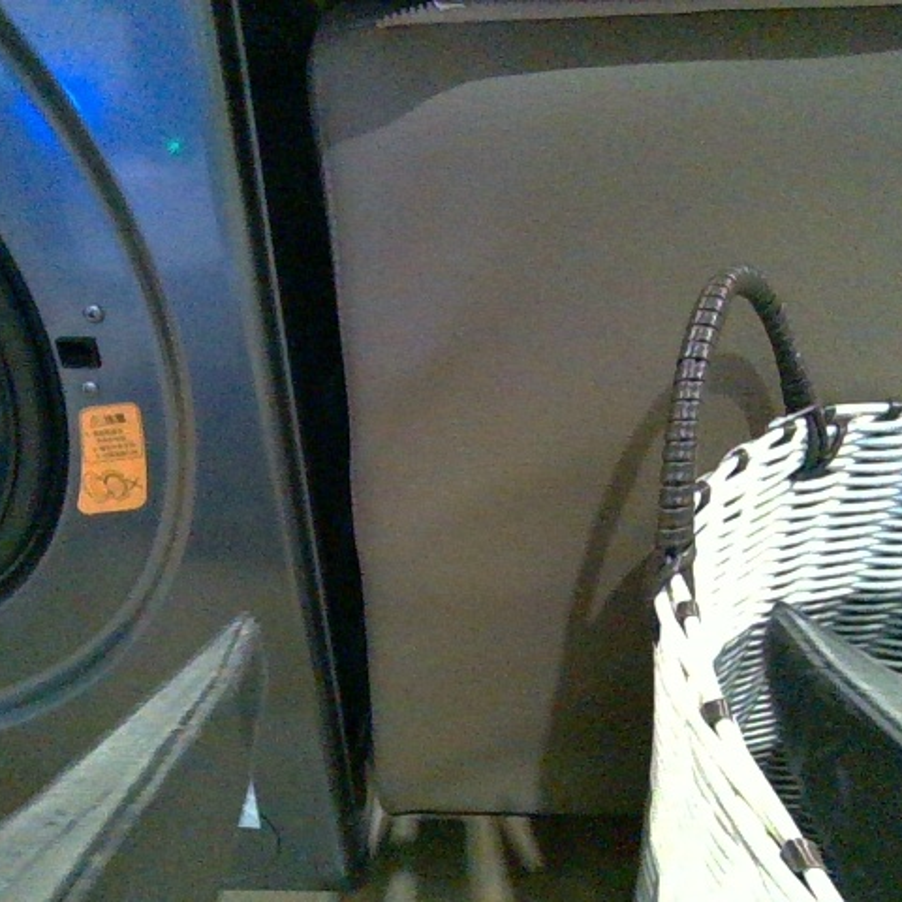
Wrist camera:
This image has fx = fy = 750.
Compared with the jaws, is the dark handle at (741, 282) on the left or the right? right
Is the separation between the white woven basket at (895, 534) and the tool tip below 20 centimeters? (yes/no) no
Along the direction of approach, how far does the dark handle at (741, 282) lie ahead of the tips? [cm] 19.3 centimeters
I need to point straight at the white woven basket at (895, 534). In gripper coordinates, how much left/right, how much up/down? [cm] 23.1 centimeters right, 15.8 centimeters down
